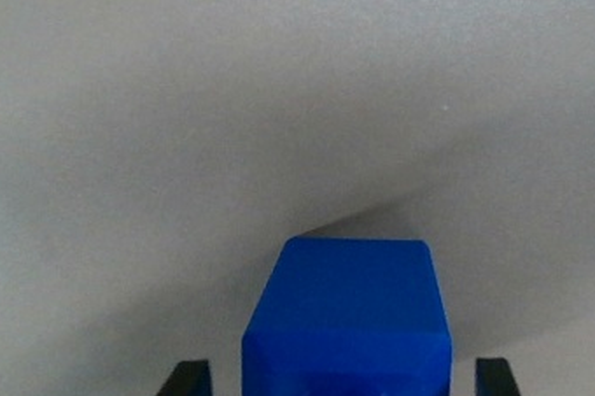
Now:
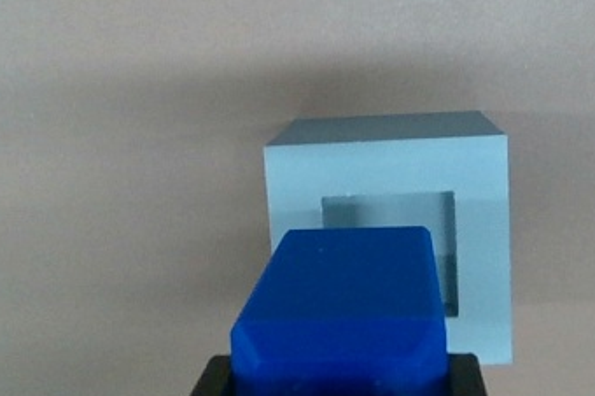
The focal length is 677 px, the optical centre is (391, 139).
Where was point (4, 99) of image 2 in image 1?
[398, 102]
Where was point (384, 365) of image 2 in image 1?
moved
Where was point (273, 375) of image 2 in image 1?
moved
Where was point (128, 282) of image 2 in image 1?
out of view
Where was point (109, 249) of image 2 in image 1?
out of view
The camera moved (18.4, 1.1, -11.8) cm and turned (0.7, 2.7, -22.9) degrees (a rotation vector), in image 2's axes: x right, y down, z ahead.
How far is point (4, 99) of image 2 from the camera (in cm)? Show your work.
Same point in image 1: (398, 102)
Lens distortion: small
Without the rotation = (398, 102) rotated by (-0.7, -2.7, 22.9) degrees = (379, 109)
Shift in x = 379 - 4 = 375 px
Pixels from centre = 379 - 391 = -12 px
Depth = (focal length * move right - pixels from centre * move ahead) / shift = (677 * 18.4 - (-12) * (-11.8)) / 375 = (12456.8 - 141.6) / 375 = 12315.2 / 375 = 32.8 cm
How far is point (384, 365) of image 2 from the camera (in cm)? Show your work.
Same point in image 1: it moved, so can't triangulate
Estimated depth ≈ 14.2 cm
